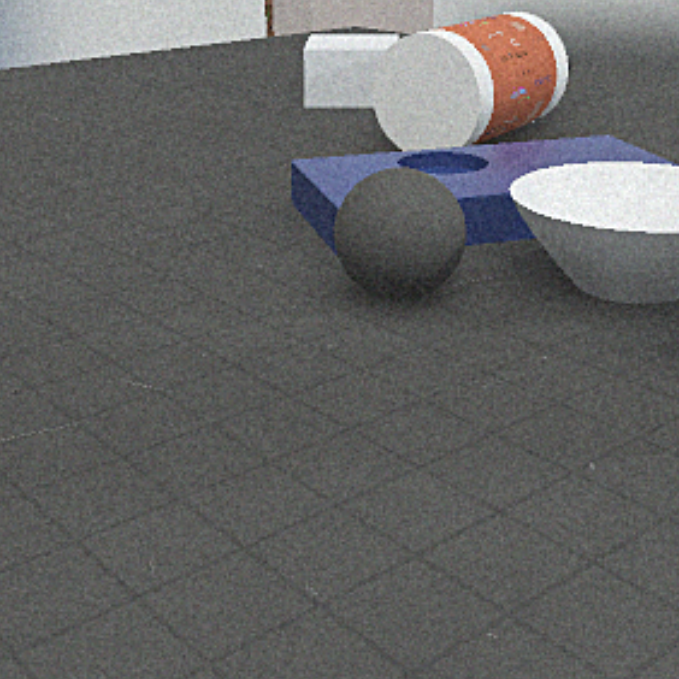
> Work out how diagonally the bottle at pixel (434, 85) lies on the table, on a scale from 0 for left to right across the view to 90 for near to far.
Approx. 55 deg.
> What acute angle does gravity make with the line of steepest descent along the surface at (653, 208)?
Approx. 37 deg.
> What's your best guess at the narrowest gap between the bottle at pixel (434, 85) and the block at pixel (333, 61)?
Approx. 5.5 cm.
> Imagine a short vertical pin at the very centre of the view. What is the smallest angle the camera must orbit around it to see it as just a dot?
Approx. 67 deg.
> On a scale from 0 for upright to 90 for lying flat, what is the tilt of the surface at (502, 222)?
Approx. 0 deg.
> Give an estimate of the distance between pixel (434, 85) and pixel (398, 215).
Approx. 22.3 cm.
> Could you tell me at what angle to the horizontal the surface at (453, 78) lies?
Approx. 90 deg.
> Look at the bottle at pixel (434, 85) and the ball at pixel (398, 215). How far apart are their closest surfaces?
Approx. 16.9 cm.
